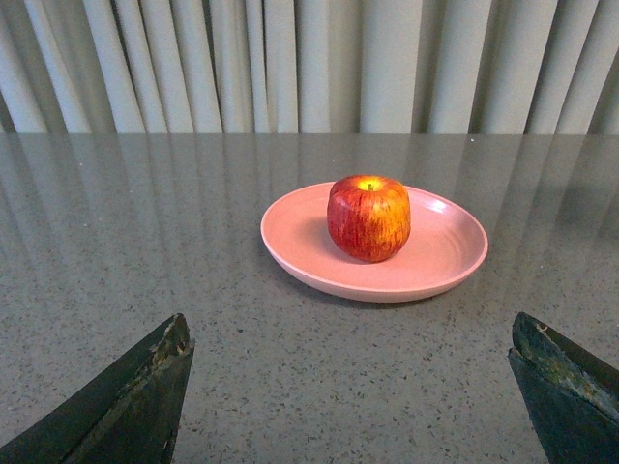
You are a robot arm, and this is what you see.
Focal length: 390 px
### Which way to the apple seen at (368, 217) from the tool tip, left or right?
Right.

### How far is the apple seen at (368, 217) beyond where the jaws currently end, along the gripper axis?
18.9 cm.

